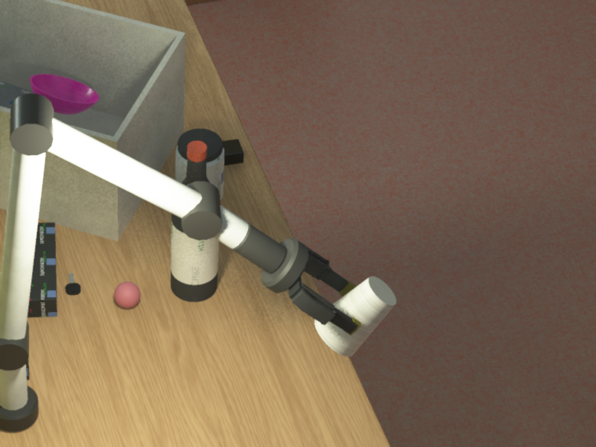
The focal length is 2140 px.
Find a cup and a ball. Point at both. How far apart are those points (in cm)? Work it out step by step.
Cup: pixel (363, 309), depth: about 314.2 cm
Ball: pixel (127, 294), depth: about 341.7 cm
Gap in the image plane: about 36.8 cm
Depth gap = 341.7 - 314.2 = 27.5 cm
Straight-line distance = sqrt(gap in the image plane^2 + depth gap^2) = sqrt(36.8^2 + 27.5^2) = 45.9 cm
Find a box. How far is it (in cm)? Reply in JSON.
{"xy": [44, 273], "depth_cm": 343.8}
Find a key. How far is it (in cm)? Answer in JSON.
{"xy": [72, 287], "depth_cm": 347.0}
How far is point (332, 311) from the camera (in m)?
3.096
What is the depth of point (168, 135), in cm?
368.1
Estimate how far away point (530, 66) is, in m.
5.291
